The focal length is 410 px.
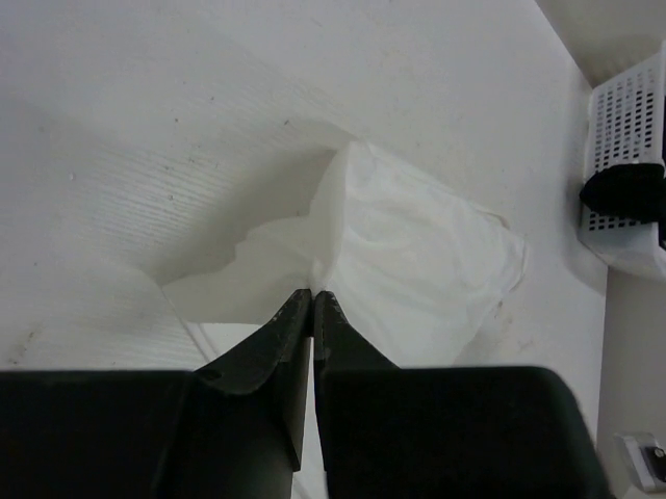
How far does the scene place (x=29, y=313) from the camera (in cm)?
19.1

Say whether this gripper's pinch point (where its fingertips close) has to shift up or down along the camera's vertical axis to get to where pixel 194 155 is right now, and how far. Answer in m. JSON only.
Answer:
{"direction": "up", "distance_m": 0.077}

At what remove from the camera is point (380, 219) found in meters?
0.34

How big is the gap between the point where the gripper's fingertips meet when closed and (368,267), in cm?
19.0

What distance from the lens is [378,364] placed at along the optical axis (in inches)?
3.17

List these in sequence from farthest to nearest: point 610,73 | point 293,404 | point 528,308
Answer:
point 610,73 > point 528,308 > point 293,404

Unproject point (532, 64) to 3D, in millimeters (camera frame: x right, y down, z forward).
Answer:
(281, -258, 545)

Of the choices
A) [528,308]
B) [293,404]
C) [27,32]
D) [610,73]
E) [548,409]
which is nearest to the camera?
[548,409]

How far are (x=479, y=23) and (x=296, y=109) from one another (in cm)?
30.1

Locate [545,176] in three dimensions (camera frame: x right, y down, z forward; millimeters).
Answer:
(308, -111, 562)

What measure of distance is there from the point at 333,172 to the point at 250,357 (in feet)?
0.80

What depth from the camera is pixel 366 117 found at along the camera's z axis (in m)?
0.34

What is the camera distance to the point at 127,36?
0.22 meters

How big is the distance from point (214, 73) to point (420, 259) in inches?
9.10

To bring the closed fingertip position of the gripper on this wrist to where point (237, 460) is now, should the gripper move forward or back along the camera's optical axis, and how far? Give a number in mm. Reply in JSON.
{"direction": "back", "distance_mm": 97}

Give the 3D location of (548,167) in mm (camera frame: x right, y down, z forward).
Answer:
(317, -124, 571)

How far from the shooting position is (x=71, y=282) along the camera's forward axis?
20.2cm

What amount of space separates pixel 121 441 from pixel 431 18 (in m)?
0.46

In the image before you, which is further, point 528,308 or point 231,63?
point 528,308

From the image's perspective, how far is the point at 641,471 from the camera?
318 millimetres

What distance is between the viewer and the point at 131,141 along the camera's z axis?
0.726 feet

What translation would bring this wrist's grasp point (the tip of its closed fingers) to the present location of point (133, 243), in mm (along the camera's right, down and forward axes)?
(-100, -23, 72)

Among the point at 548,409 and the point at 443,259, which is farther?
the point at 443,259

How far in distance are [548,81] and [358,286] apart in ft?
1.55

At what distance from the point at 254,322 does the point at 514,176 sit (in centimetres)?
39.4

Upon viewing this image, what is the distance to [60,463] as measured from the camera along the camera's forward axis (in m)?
0.03

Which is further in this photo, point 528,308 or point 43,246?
point 528,308
